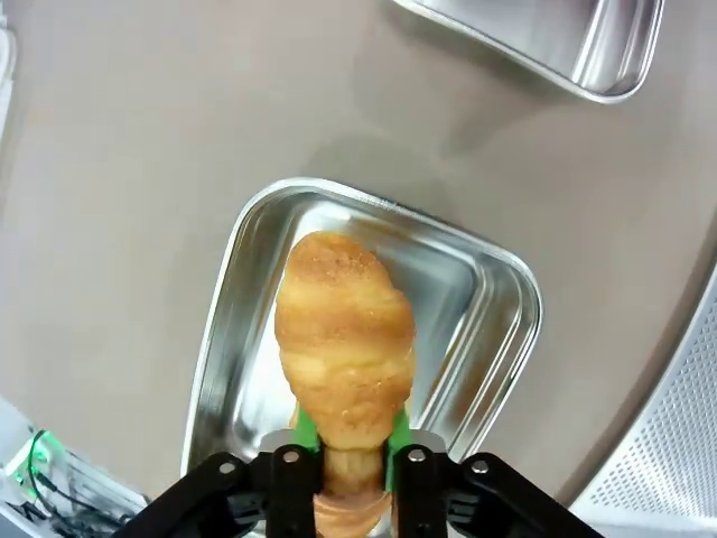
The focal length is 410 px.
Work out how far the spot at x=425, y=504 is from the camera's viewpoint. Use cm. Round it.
Roughly 8 cm from the viewpoint.
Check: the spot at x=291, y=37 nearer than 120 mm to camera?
no
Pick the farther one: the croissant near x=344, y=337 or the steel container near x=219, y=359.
The steel container lies farther out.
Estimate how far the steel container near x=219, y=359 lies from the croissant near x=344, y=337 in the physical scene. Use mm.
Approximately 96 mm.
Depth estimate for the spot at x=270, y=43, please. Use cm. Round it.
It's about 17 cm away.
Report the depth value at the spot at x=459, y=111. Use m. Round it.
0.18 m, roughly.
